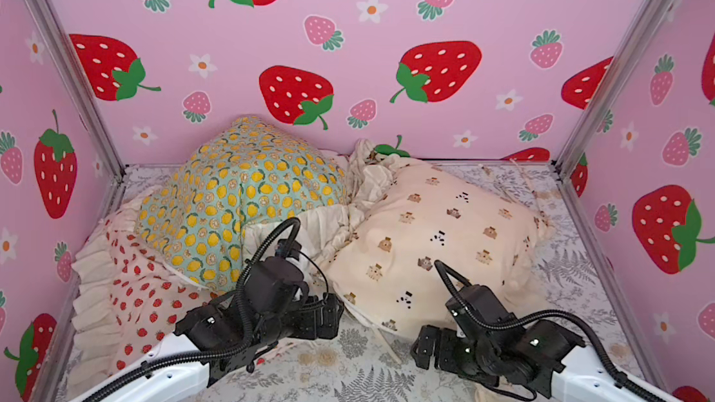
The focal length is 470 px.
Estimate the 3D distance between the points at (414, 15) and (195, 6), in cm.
44.9
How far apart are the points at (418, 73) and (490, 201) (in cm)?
33.5
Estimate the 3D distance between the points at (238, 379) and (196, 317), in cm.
37.5
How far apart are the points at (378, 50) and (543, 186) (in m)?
0.565
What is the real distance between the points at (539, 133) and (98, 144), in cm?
111.8
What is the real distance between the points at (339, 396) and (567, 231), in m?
0.674
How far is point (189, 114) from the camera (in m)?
1.161
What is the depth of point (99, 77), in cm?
106.3
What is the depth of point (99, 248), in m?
1.064
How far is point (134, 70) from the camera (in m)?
1.059
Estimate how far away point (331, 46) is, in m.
1.030
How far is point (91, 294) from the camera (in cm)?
97.8
